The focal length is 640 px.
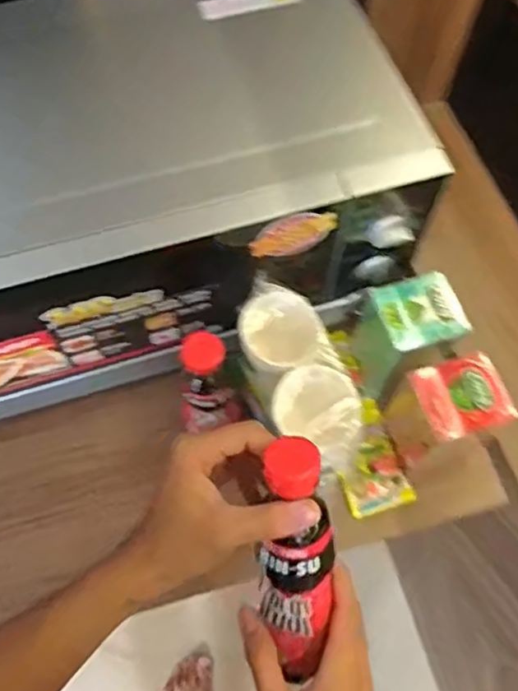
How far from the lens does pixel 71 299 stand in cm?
53.6

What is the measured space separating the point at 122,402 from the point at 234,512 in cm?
34.7

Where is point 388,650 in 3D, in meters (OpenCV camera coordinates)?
(0.263, 0.602, 1.430)

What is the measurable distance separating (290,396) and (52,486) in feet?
1.057

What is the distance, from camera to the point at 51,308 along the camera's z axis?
0.538 m

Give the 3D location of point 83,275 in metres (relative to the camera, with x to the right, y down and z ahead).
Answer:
(-0.140, -0.058, 0.503)

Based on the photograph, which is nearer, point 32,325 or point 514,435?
point 32,325

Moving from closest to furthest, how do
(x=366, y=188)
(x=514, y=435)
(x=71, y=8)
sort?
(x=366, y=188) < (x=71, y=8) < (x=514, y=435)

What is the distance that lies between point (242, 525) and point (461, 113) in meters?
0.715

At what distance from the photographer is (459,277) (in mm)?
818

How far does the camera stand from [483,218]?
0.846 m

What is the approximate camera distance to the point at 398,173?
1.754 feet

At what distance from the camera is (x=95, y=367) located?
0.678 metres

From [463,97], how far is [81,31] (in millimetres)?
545

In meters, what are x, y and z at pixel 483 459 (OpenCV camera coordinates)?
(0.242, 0.116, 0.725)

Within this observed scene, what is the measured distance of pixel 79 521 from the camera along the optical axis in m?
0.718

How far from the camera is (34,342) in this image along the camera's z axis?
586mm

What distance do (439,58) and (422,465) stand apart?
1.814ft

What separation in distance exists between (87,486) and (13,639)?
0.297m

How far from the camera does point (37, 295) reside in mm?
510

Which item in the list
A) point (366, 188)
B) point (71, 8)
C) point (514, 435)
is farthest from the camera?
point (514, 435)

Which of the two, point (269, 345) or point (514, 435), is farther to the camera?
point (514, 435)
